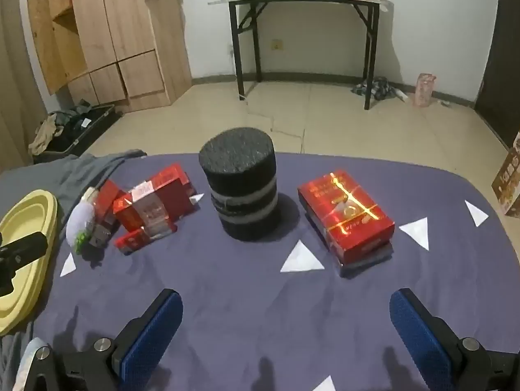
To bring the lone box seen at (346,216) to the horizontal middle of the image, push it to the left.
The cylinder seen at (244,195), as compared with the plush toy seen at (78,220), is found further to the right in the image.
